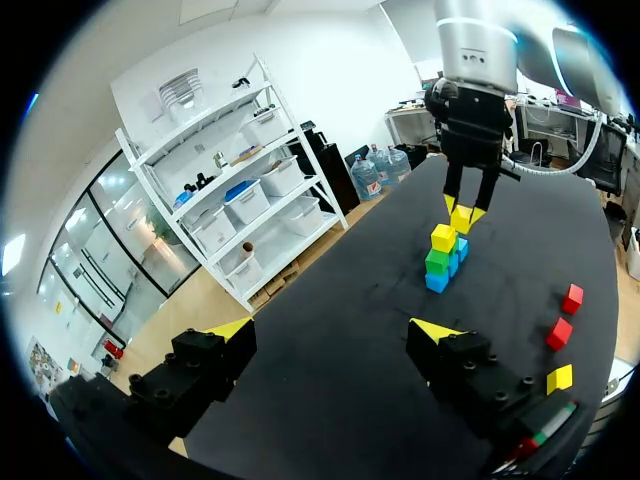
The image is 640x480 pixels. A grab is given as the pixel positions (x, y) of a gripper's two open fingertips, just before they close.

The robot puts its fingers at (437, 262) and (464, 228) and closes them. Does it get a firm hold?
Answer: Yes

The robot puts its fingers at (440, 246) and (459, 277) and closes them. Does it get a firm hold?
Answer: No

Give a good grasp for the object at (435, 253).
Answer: [[426, 249], [473, 234]]

